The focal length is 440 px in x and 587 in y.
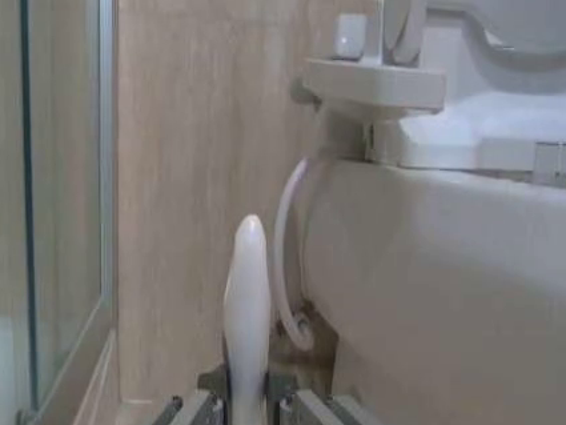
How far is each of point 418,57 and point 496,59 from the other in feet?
0.34

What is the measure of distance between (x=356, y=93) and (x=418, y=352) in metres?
0.21

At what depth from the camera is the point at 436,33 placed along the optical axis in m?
0.58

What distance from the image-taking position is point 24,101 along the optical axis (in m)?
0.43

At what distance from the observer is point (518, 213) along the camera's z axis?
1.255 feet

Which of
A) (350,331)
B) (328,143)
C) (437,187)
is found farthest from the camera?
(328,143)

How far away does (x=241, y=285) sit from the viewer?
0.640 feet

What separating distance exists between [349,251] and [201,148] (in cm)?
38.2

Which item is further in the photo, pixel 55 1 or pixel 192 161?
pixel 192 161

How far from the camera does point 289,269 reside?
2.456 feet

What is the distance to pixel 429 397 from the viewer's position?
1.549 feet

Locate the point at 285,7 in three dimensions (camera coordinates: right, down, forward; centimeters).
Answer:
(0.1, -30.0, 87.1)

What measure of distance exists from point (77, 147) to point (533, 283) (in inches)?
27.67

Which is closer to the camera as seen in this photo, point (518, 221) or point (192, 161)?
point (518, 221)

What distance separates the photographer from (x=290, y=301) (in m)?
0.75

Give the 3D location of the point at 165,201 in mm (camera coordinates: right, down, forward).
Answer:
(-236, -16, 845)

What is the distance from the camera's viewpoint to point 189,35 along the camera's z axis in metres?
0.84

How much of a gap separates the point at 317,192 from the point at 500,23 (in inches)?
11.16

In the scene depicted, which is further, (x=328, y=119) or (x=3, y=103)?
(x=328, y=119)

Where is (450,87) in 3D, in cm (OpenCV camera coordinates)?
(21.2, -11.9, 59.1)

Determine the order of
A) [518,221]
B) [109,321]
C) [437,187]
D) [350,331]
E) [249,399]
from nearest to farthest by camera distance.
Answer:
[249,399], [518,221], [437,187], [350,331], [109,321]

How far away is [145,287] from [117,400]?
180 millimetres

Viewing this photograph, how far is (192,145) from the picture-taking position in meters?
0.85
